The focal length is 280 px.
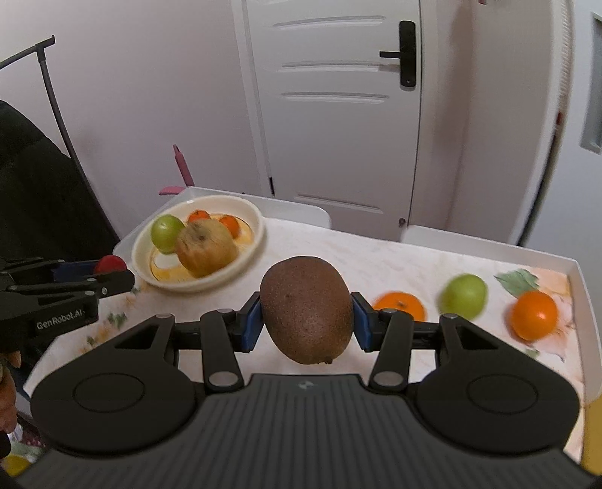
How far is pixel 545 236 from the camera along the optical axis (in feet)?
1.084

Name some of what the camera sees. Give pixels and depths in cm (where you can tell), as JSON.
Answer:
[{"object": "brown kiwi", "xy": [307, 314], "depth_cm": 11.1}, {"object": "green apple", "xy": [462, 295], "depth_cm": 24.7}, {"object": "floral tablecloth", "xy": [376, 259], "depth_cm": 36.0}, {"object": "bowl", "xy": [252, 252]}]

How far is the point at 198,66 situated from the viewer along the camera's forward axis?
0.952m

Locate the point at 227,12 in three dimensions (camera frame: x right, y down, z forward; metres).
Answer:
(-0.356, -1.012, 0.972)

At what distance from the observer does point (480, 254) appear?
32.7 centimetres

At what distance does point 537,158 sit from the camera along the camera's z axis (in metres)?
0.279

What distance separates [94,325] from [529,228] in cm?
66.8

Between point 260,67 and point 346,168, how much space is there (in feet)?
2.146

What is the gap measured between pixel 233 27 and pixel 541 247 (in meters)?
1.418

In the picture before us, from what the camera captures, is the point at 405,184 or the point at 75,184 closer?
the point at 75,184

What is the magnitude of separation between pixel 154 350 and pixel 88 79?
0.915 m

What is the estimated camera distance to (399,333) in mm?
80

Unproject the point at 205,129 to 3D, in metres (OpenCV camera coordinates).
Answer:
(-0.427, -0.438, 1.097)

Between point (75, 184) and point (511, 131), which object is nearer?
point (511, 131)

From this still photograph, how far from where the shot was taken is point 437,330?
0.277ft

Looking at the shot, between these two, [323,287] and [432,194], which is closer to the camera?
[323,287]

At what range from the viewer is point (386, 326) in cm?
9.8

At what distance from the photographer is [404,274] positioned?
335 mm
